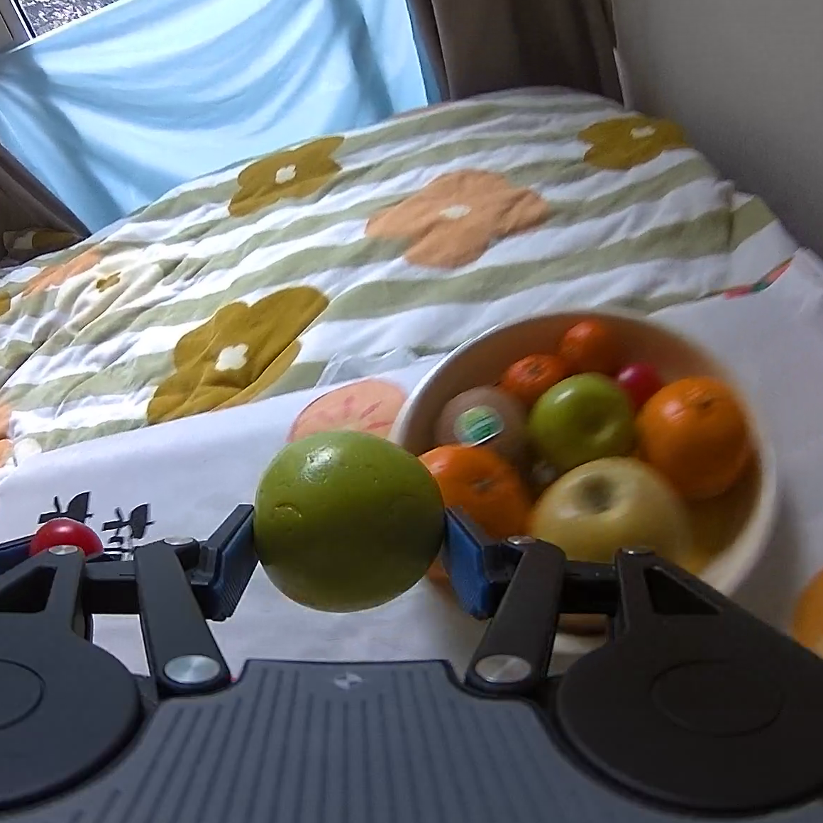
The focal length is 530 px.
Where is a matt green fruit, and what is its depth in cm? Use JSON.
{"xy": [348, 510], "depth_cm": 11.7}
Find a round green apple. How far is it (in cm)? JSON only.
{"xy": [584, 420], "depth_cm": 22.4}
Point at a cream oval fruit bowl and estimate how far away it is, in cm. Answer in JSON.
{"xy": [734, 523], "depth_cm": 19.4}
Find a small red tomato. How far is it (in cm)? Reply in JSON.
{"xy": [636, 379], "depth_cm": 25.3}
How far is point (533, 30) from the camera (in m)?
1.089
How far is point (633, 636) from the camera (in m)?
0.058
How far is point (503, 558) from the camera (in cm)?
9.7
